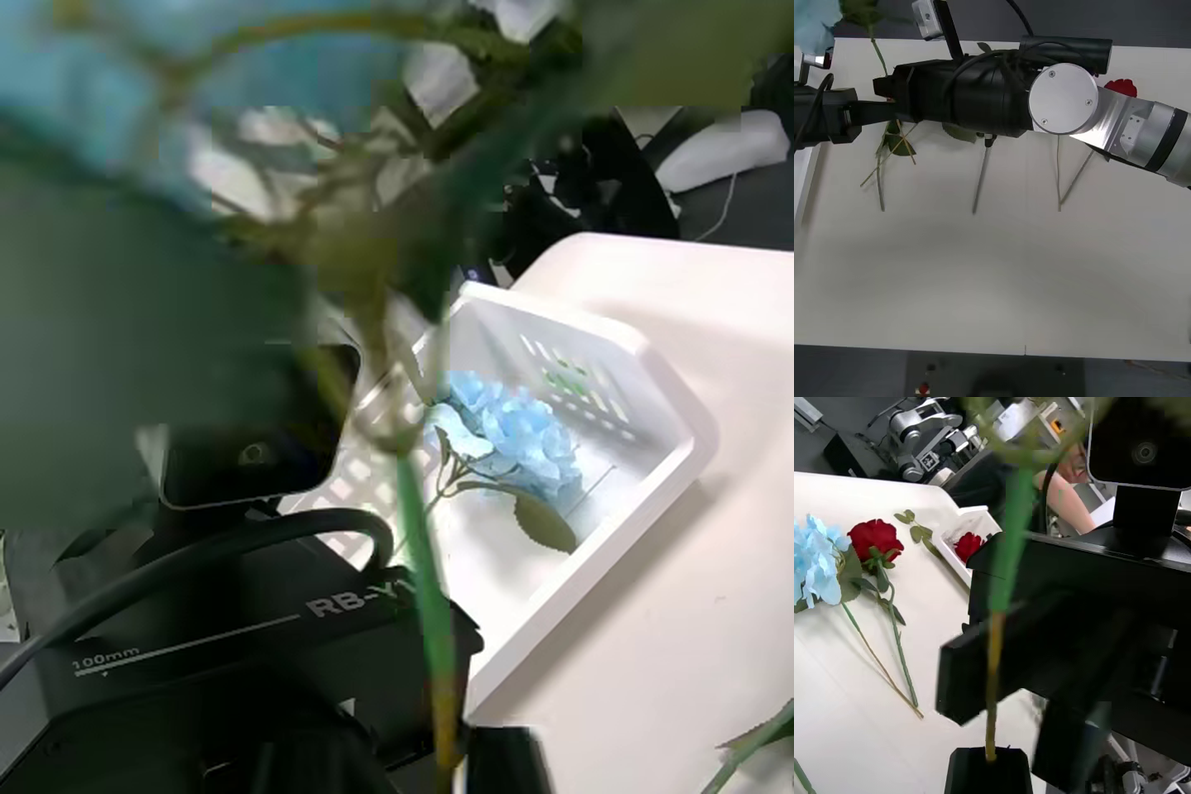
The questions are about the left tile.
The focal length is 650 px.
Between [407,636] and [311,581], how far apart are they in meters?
0.03

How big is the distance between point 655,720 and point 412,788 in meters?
0.28

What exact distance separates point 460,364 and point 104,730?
1.854 feet

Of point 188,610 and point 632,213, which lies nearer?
point 188,610

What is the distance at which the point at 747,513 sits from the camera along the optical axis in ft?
1.36

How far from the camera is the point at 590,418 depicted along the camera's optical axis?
0.56m

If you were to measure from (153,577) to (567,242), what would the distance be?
2.494ft

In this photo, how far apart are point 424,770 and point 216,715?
0.05m

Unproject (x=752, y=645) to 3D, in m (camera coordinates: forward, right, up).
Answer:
(0.358, 0.199, -0.140)

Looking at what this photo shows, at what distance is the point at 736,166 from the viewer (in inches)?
75.40

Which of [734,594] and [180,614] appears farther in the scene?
[734,594]

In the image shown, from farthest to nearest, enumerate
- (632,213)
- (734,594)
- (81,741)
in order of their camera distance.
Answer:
(632,213)
(734,594)
(81,741)

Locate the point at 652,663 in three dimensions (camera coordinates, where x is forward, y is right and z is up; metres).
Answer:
(0.387, 0.155, -0.162)

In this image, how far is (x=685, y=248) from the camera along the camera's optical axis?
2.108ft

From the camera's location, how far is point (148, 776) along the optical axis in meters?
0.11

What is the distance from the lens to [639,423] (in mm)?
487

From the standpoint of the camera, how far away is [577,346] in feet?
1.59

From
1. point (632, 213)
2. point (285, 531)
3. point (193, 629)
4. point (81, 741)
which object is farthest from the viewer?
point (632, 213)

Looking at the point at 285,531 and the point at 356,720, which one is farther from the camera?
the point at 285,531

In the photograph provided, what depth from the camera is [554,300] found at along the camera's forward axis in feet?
2.43

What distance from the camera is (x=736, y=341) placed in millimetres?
519

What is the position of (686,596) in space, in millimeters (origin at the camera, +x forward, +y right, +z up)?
(403, 182, -125)

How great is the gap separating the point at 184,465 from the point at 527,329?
0.44m
